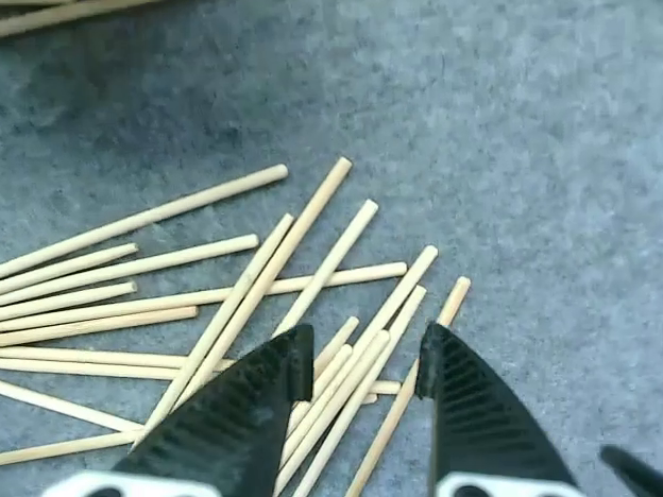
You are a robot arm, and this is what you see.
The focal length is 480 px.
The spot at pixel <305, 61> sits 18.4 cm from the camera.
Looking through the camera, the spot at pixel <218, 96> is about 19.0 cm away.
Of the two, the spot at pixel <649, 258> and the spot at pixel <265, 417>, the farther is the spot at pixel <649, 258>.
